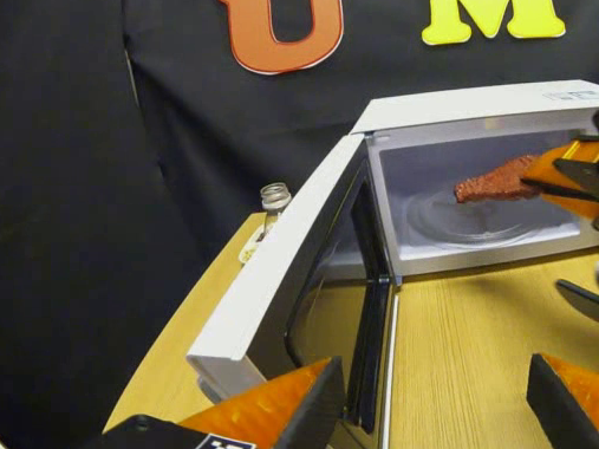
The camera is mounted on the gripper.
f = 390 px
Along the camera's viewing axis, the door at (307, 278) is 21.3 cm out.
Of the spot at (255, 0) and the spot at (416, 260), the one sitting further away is the spot at (255, 0).
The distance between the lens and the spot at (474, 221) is 49.6 cm.
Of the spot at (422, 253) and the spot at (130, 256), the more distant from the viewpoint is the spot at (130, 256).
